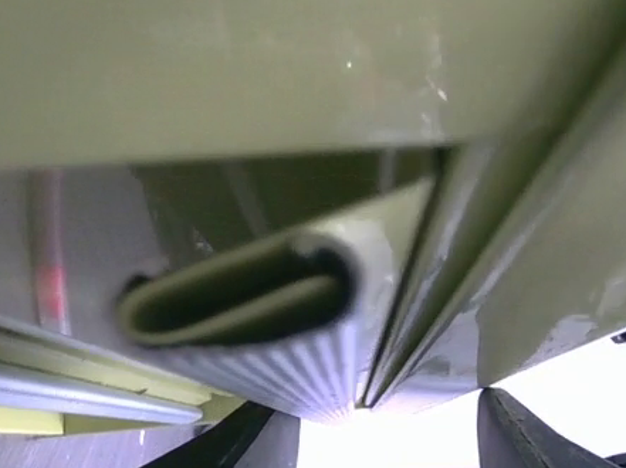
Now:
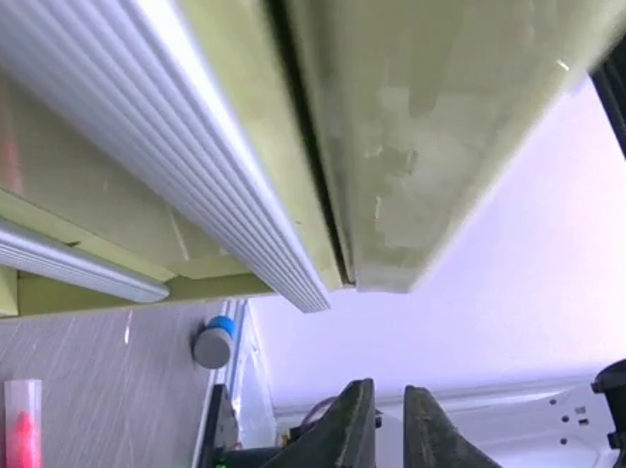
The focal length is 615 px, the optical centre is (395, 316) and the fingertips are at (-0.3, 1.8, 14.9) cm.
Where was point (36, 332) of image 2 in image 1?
[69, 444]
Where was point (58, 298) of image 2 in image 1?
[98, 423]
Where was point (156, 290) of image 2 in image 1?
[191, 414]
